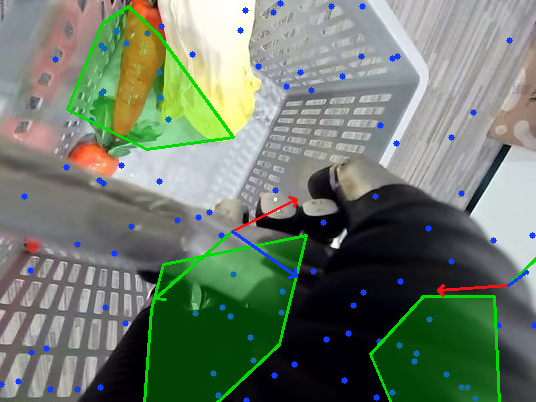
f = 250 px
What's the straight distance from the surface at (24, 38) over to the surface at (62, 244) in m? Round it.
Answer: About 0.10 m
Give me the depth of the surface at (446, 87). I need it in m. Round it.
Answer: About 0.90 m
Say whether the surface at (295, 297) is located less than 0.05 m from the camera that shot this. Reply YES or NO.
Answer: NO
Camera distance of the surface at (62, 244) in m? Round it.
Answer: About 0.07 m
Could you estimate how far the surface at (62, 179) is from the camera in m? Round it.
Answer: About 0.07 m
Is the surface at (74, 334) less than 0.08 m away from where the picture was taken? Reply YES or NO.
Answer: NO
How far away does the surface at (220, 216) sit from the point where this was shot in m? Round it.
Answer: About 0.08 m
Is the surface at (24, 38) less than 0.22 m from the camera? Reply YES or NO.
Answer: YES
